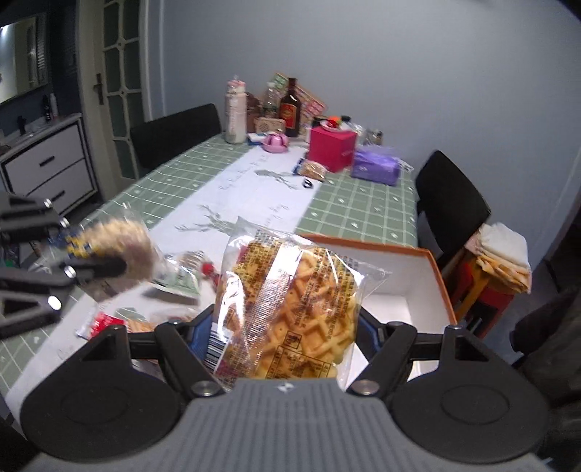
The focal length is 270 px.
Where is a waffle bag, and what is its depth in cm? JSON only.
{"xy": [289, 297], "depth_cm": 12.5}
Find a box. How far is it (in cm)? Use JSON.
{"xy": [331, 150], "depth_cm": 79.1}
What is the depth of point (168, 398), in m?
0.050
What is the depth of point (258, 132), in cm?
104.7
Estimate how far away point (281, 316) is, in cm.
12.1
